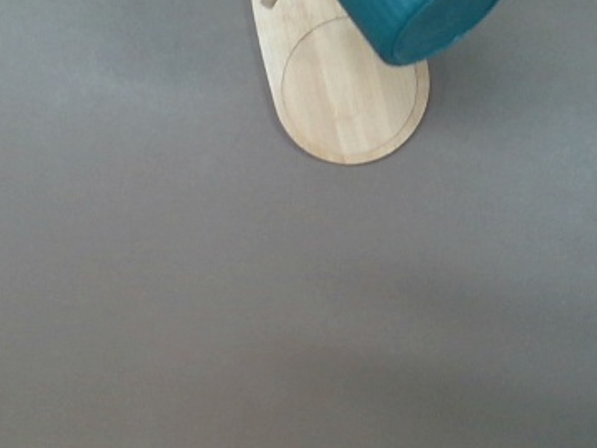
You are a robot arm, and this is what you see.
Taking 100 cm as the threshold, is the spot at (561, 311) beyond it from the camera?
A) No
B) Yes
A) No
Distance of the spot at (561, 311) relative to the spot at (47, 300)?
A) 82.9 cm
B) 48.5 cm
B) 48.5 cm
28 cm — is the spot at (534, 52) closer than that to the camera?
A) Yes
B) No
B) No
Taking 97 cm as the threshold, is the spot at (300, 303) beyond it from the camera?
A) No
B) Yes
A) No
how far the spot at (84, 194) from the spot at (328, 173)
A) 44.5 cm
B) 22.8 cm
C) 87.0 cm
B) 22.8 cm
I'm wondering how far the spot at (574, 0) is from the spot at (300, 303).
A) 9.3 cm
B) 35.8 cm
C) 14.5 cm
D) 22.8 cm
B) 35.8 cm
How far into the scene is the spot at (328, 173), counting from the camera?
A) 124.0 cm
B) 60.3 cm
C) 29.3 cm
B) 60.3 cm
